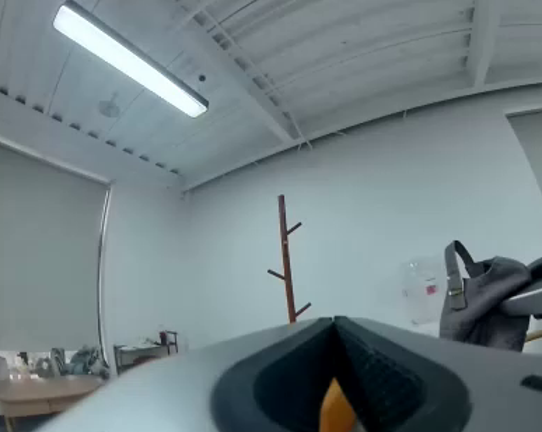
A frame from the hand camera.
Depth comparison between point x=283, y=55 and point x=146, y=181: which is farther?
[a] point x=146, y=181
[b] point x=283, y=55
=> [a] point x=146, y=181
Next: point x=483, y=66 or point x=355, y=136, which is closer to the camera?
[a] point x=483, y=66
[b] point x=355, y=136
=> [a] point x=483, y=66
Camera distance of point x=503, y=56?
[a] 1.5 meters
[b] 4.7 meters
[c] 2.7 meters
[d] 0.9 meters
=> [d] 0.9 meters
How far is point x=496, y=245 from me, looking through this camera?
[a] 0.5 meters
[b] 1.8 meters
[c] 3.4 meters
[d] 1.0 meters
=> [d] 1.0 meters
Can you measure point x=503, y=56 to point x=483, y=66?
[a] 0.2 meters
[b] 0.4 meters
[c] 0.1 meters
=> [b] 0.4 meters
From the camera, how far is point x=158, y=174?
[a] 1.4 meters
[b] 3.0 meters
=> [b] 3.0 meters
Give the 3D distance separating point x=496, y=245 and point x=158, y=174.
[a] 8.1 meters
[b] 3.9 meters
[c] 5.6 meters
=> [b] 3.9 meters
